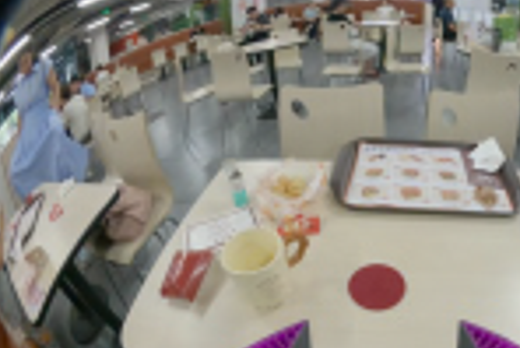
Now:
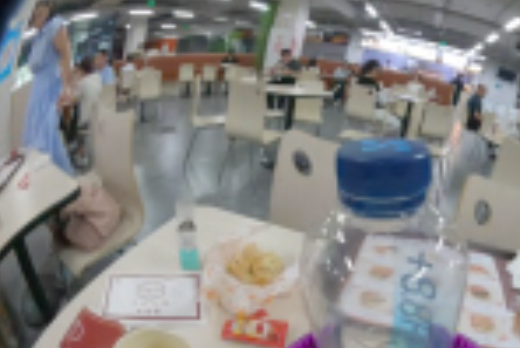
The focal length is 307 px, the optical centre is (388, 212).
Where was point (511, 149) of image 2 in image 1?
[480, 57]
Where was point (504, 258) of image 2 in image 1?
[467, 149]
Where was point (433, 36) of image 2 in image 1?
out of view
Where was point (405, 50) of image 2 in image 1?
out of view
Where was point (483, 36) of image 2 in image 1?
out of view
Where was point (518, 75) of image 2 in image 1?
out of view
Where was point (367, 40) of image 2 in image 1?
out of view
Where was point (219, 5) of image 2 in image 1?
out of view
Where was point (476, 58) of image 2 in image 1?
out of view
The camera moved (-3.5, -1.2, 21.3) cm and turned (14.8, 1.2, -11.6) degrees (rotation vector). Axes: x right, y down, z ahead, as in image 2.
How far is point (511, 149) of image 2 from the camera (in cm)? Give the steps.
In image 1: (480, 57)
Lens distortion: too large to triangulate
Estimated depth ≈ 159.5 cm
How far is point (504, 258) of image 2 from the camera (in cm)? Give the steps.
In image 1: (467, 149)
Lens distortion: too large to triangulate
Estimated depth ≈ 61.2 cm
